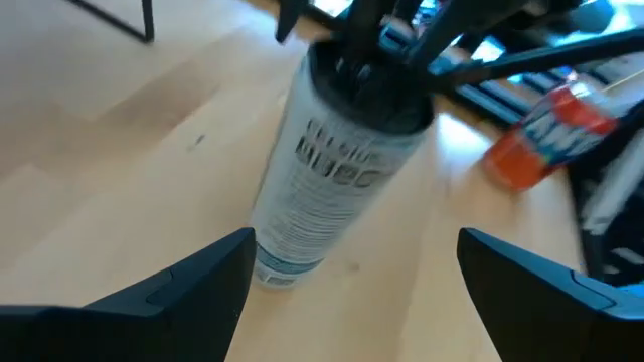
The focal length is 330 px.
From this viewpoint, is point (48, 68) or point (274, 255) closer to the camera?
point (274, 255)

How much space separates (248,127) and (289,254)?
0.514ft

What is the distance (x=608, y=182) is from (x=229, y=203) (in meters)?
0.447

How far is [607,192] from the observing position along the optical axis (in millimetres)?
391

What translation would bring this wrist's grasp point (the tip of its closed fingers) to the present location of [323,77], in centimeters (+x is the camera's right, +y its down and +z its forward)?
(-1.1, -5.8, 1.0)

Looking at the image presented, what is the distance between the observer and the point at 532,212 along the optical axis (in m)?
0.371

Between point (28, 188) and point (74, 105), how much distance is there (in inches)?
3.11

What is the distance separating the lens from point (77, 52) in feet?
0.925

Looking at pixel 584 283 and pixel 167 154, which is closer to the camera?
pixel 584 283

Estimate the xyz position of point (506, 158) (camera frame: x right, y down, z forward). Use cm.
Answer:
(20.1, -2.9, 35.8)

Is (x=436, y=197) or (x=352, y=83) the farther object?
(x=436, y=197)

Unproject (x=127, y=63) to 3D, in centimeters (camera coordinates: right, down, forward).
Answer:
(-18.0, -11.0, 29.3)

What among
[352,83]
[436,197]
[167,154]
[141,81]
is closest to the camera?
[352,83]

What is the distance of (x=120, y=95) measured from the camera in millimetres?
271

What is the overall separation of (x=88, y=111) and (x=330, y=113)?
0.234m

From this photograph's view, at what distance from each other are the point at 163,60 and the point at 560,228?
0.465 m

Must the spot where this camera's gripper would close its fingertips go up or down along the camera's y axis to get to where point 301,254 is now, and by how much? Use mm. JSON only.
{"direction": "down", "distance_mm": 20}

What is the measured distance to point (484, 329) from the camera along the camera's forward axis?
0.260 metres

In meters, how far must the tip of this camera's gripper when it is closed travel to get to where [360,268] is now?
0.152

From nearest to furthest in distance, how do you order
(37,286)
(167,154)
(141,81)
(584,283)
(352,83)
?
(584,283) < (352,83) < (37,286) < (167,154) < (141,81)

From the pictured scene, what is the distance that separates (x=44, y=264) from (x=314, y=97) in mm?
189

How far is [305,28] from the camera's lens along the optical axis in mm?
432

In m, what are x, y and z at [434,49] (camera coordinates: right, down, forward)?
(0.058, -0.072, 0.173)

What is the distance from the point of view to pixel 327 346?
0.212 meters

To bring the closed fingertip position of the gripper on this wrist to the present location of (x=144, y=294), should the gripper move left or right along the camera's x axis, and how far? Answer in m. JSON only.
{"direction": "left", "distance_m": 0.046}

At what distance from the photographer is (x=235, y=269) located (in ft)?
0.295

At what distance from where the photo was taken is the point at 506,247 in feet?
0.278
